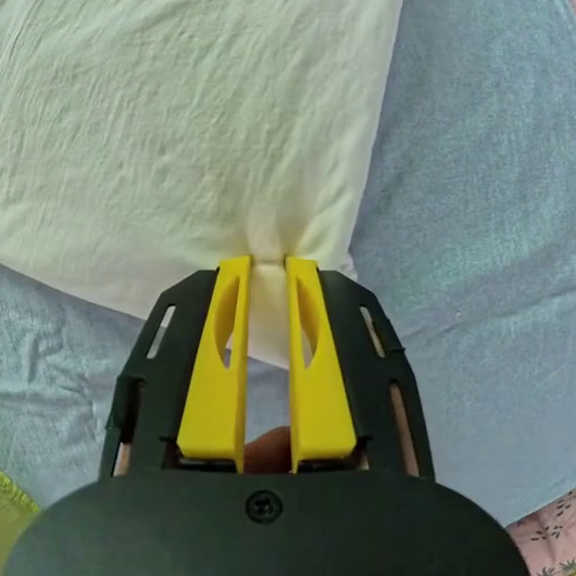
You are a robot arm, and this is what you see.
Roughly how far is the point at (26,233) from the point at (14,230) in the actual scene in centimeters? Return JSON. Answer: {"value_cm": 1.9}
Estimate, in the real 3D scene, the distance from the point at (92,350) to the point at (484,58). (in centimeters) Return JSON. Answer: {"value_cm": 42.6}
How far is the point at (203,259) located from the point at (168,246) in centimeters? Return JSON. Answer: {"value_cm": 2.9}
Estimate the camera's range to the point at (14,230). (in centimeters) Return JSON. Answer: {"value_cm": 21.1}
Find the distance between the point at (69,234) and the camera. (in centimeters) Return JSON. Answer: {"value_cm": 21.2}
